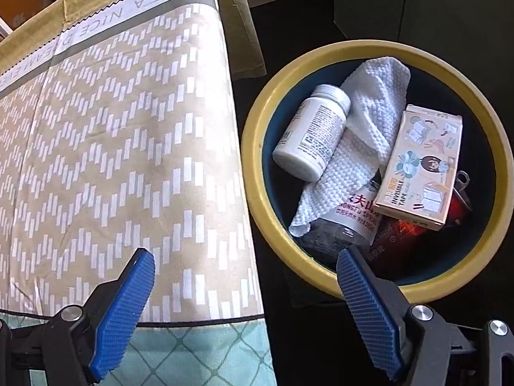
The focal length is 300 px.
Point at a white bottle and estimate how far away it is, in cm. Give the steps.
Position in the image: (307, 144)
Edges: (293, 118), (337, 144)
Apparent size = √((337 − 293)² + (144 − 118)²) = 51 px
True size ≈ 4.3 cm
Depth = focal length × true size ÷ apparent size = 300 × 4.3 ÷ 51 = 25.3 cm
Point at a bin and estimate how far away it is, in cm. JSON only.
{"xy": [454, 255], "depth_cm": 17.8}
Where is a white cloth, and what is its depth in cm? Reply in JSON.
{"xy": [377, 88], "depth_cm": 23.7}
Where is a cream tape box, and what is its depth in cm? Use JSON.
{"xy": [417, 186], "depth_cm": 19.4}
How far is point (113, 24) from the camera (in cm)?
27.8
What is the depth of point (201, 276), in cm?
15.3
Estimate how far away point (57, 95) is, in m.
0.25
